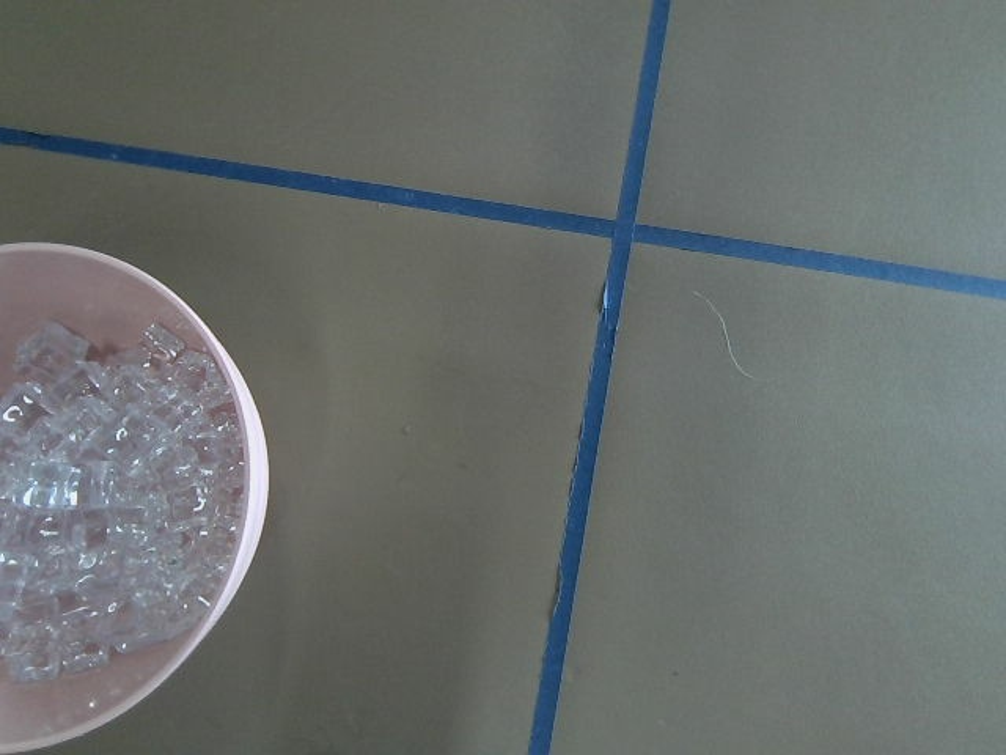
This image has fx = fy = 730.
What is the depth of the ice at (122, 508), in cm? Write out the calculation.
True size: about 14.3 cm
Edges: (122, 349), (122, 651)
Apparent size = 651 - 349 = 302 px
Distance = focal length * true size / apparent size = 730 * 14.3 / 302 = 34.6 cm
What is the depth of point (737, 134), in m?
0.399
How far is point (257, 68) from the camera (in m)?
0.416
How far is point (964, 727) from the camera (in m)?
0.352
